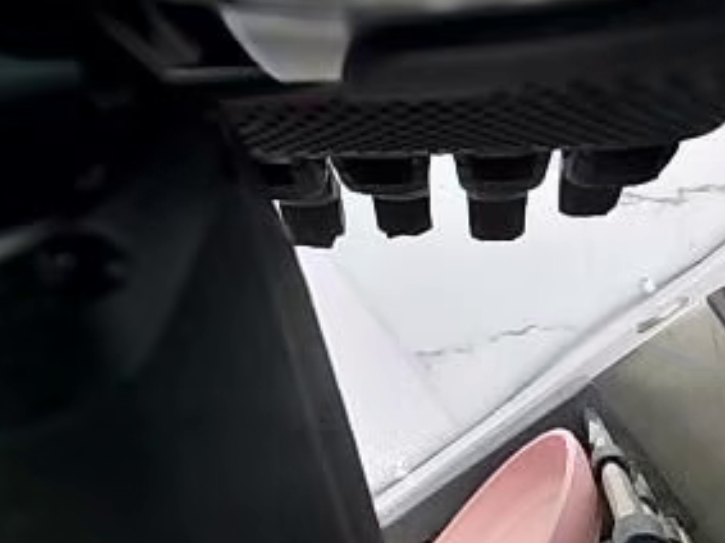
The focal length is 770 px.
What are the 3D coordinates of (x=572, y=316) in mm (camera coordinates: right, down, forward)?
(139, 29, 499)

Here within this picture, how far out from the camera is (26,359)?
0.05 meters

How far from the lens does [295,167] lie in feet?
0.32

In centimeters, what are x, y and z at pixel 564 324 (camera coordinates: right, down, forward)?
(13.4, 3.4, 50.0)

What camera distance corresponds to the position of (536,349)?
0.50 meters

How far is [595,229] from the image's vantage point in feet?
1.63

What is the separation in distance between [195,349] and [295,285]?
0.052 feet

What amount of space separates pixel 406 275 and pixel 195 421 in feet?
1.55

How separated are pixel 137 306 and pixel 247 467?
15 millimetres

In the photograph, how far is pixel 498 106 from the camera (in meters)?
0.07

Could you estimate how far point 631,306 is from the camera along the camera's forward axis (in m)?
0.49

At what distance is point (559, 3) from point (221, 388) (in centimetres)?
3.6

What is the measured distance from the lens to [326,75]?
0.207ft

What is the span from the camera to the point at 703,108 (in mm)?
70

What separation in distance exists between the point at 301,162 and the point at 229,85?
3.0 cm

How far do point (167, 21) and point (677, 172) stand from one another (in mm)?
481

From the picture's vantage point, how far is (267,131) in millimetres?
74

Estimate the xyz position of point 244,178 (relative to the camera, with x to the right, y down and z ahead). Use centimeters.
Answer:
(-1.0, -0.7, 6.6)
